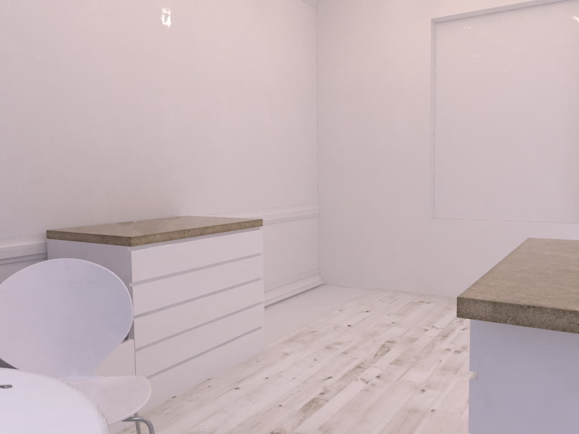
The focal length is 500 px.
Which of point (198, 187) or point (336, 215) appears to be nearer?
point (198, 187)

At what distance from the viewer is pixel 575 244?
73.2 inches

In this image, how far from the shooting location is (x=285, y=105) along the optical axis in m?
4.60

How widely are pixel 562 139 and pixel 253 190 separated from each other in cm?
256

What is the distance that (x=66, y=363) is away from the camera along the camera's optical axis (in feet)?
5.48

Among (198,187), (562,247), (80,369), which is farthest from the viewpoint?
(198,187)

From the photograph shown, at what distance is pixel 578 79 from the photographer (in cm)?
399

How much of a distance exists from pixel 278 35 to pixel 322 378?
3047 millimetres

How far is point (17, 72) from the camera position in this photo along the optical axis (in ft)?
8.26

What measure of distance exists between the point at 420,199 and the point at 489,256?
773 mm

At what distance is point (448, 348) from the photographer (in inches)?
125

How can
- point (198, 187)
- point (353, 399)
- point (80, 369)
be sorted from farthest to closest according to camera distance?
point (198, 187), point (353, 399), point (80, 369)

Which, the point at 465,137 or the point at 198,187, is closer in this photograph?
the point at 198,187

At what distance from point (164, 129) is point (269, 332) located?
1611mm

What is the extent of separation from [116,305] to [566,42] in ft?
13.2

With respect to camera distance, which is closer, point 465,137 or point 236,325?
point 236,325

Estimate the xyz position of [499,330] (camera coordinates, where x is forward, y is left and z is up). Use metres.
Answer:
(1.17, -0.49, -0.27)

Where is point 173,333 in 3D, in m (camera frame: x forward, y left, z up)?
(2.52, 0.58, -0.58)

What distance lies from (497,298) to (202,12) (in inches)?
127

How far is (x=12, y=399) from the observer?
109 cm

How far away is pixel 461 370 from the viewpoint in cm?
284

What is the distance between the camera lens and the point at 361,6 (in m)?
4.76

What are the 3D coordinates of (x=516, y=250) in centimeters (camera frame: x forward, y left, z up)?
(174, -79, -11)
